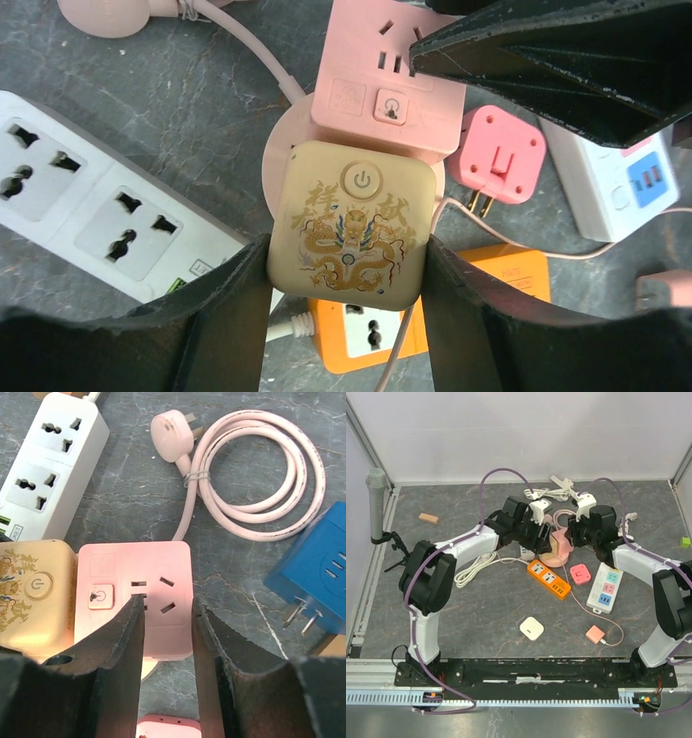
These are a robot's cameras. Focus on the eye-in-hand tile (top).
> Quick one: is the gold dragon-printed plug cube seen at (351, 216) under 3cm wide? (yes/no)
No
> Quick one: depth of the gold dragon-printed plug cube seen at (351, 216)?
Roughly 12.4cm from the viewpoint.
